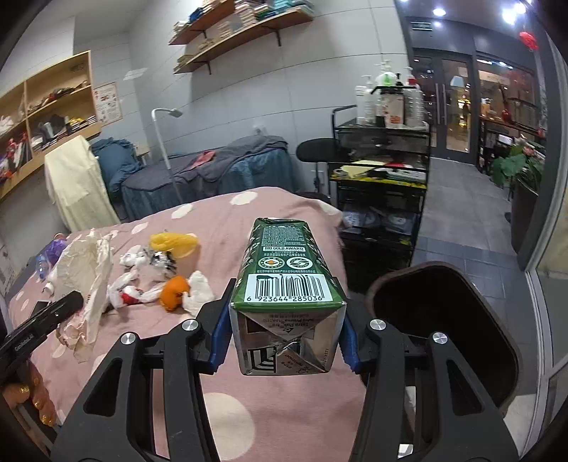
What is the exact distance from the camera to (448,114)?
2.680 meters

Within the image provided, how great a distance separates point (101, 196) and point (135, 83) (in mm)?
2026

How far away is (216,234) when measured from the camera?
431mm

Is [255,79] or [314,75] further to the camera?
[255,79]

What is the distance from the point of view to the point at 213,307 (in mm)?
88

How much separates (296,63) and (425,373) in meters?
1.431

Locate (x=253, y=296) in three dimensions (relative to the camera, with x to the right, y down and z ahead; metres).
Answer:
(-0.012, 0.025, 0.080)

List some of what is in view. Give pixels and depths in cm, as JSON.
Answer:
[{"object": "bed", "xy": [249, 409], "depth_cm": 13.8}, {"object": "green carton", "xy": [284, 284], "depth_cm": 8.7}]

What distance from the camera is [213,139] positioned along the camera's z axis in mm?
1746

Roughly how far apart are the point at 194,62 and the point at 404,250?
6.066 ft

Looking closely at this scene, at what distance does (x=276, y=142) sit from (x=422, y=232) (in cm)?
137.9

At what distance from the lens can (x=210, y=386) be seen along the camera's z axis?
0.160 metres

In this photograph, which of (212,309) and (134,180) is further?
(134,180)

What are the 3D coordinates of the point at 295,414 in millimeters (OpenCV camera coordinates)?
(9, 156, 136)

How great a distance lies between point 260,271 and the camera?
0.316ft

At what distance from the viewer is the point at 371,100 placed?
677 millimetres

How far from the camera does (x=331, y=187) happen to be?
121.8cm

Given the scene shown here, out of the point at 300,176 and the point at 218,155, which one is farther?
the point at 300,176
